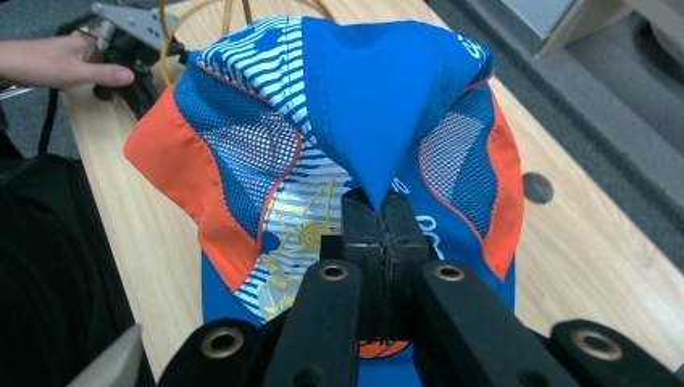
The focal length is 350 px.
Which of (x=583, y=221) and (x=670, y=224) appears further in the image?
(x=670, y=224)

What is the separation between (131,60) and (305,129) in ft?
1.283

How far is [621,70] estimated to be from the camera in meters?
1.472

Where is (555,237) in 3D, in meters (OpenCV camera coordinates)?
(0.279, 0.058, 0.455)

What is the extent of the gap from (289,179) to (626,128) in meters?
1.661

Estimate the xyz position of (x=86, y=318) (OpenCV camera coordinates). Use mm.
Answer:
(-288, 142, 392)

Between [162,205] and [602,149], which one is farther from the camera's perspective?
[602,149]

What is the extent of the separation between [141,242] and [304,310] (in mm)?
410

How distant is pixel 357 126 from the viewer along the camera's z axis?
0.108 metres

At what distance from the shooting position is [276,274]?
5.36 inches

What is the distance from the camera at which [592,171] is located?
1.238 meters

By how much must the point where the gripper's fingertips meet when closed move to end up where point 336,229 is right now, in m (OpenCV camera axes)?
(-0.011, 0.007, 0.013)

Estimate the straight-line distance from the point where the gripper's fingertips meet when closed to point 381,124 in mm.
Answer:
28

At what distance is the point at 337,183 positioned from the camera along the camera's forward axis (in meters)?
0.120

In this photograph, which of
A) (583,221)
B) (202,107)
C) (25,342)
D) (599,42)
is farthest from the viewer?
(599,42)

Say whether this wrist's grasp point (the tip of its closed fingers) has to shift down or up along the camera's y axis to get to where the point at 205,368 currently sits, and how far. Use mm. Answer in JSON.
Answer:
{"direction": "down", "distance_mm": 20}

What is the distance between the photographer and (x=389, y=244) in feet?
0.269

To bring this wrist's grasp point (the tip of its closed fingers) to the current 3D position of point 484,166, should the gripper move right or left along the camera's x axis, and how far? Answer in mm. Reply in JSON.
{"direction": "right", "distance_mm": 48}

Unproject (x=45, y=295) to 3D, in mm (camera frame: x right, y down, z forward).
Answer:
(-320, 112, 377)

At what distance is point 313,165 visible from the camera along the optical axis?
11.9cm

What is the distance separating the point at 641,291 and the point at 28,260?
727 millimetres

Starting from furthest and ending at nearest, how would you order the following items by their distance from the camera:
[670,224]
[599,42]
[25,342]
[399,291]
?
[599,42]
[670,224]
[25,342]
[399,291]

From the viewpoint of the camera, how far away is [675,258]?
3.687 feet

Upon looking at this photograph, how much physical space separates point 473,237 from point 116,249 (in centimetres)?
40.5

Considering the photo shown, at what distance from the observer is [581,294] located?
0.425 m

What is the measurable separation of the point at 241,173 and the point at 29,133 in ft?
4.560

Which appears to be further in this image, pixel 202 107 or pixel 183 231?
pixel 183 231
